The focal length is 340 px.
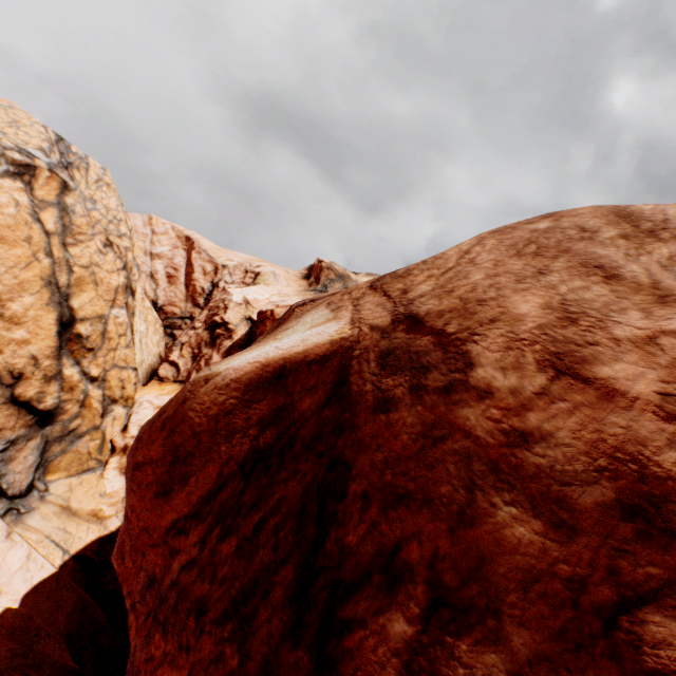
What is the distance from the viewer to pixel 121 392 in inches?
893

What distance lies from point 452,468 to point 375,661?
124 centimetres

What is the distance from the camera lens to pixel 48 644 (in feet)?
24.3

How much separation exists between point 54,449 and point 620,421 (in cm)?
2549

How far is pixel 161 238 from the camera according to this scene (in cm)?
4025

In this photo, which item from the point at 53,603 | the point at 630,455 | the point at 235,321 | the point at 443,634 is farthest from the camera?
the point at 235,321

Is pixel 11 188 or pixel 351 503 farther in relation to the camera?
pixel 11 188

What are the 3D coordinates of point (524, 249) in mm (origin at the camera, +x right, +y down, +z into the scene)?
(1891, -894, 3428)

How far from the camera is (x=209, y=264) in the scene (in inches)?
1474

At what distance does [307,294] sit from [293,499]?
34.1 m

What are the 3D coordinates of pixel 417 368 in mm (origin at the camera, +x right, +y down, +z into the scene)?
(607, 229, 2572)

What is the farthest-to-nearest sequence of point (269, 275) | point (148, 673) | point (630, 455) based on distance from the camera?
point (269, 275), point (148, 673), point (630, 455)

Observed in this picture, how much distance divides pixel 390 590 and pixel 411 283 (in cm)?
260

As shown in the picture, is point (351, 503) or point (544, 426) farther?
point (351, 503)

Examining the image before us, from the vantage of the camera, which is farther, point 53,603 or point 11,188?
point 11,188

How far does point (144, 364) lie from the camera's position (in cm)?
3080

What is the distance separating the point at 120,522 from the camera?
19906mm

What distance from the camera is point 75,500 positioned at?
19219 millimetres

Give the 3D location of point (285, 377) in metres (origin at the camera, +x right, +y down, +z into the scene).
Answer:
(-0.51, 0.39, 3.29)

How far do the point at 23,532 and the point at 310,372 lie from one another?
73.2ft

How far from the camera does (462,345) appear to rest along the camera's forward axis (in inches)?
97.1

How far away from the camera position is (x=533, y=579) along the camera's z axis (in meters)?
1.80

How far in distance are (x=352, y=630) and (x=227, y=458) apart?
6.08 feet
